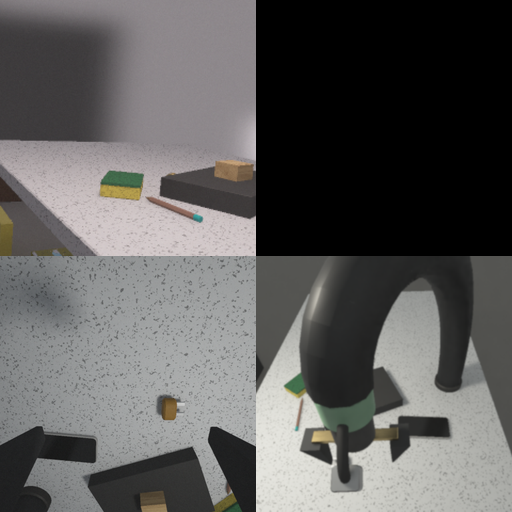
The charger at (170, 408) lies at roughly 0.31 metres from the camera.
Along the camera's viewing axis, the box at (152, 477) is 0.36 metres out.
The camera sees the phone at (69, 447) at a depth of 0.37 metres.
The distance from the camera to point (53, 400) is 0.34 metres.
